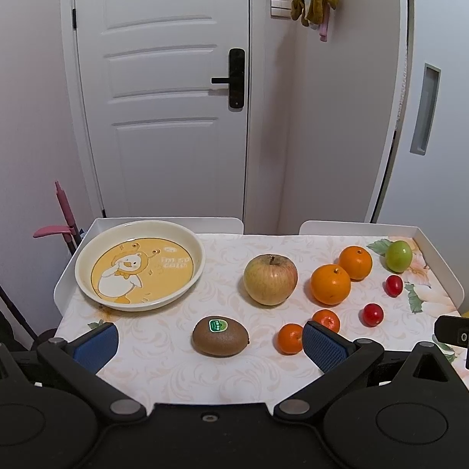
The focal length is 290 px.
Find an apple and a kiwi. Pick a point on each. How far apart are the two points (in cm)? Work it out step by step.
Apple: at (270, 278), depth ≈ 35.3 cm
Kiwi: at (220, 336), depth ≈ 31.3 cm
Offset across the image ≈ 8.9 cm
Depth offset = 35.3 − 31.3 = 4.0 cm
Distance = √(offset across the image² + depth offset²) = √(8.9² + 4.0²) = 9.8 cm
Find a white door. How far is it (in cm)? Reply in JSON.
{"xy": [161, 109], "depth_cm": 113.5}
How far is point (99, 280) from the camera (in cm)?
41.5
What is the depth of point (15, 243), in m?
0.828
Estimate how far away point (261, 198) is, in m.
1.425
